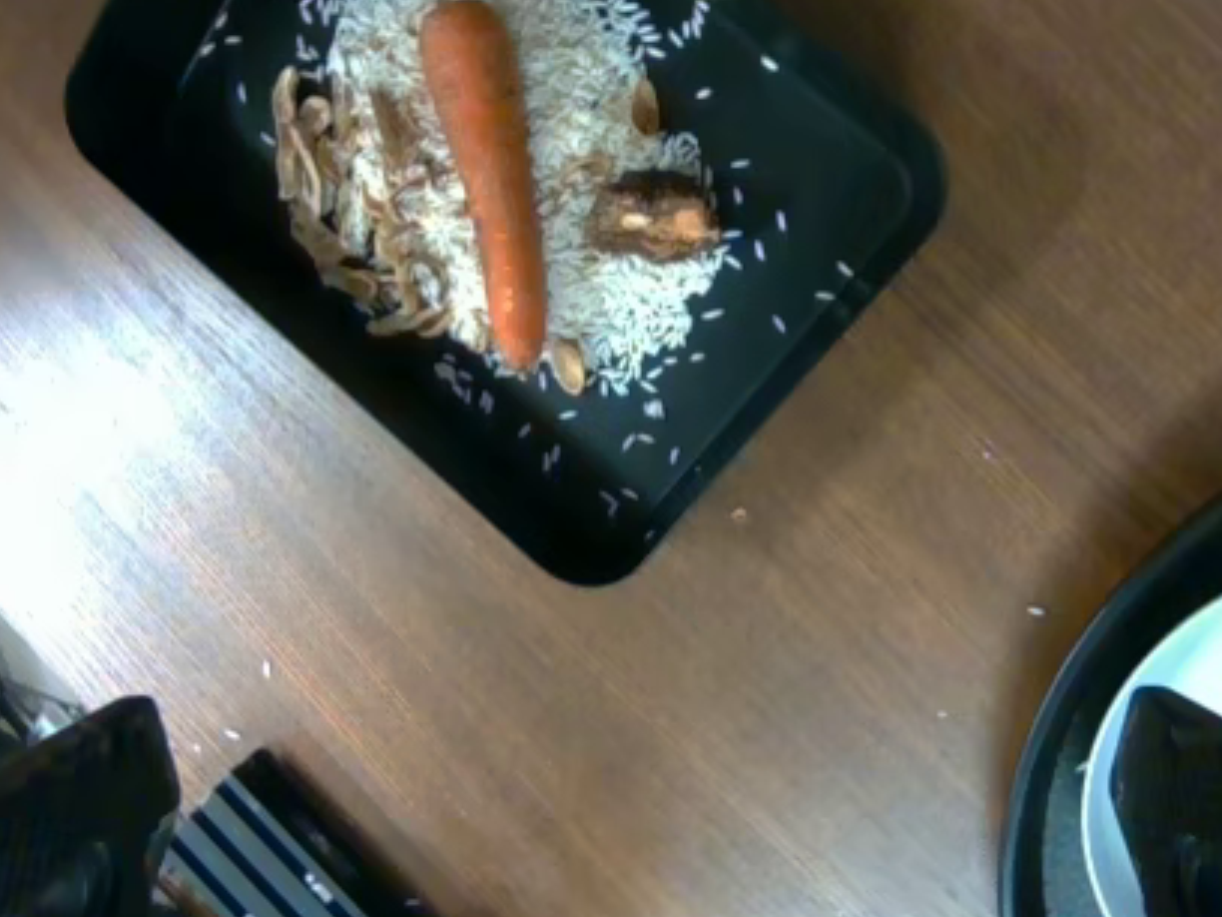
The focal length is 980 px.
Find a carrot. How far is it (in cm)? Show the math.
Location: (465, 49)
Endpoints: (457, 0), (530, 365)
Span in the image = √((530 - 457)² + (365 - 0)²) = 372 px
Actual span ≈ 12.4 cm
Distance from the camera = focal length · actual span / span in the image = 980 · 12.4 / 372 = 32.7 cm
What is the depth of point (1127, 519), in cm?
32.2
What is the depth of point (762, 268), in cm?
33.6
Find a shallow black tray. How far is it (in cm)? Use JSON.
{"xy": [846, 163], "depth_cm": 32.3}
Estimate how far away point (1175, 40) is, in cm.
29.5
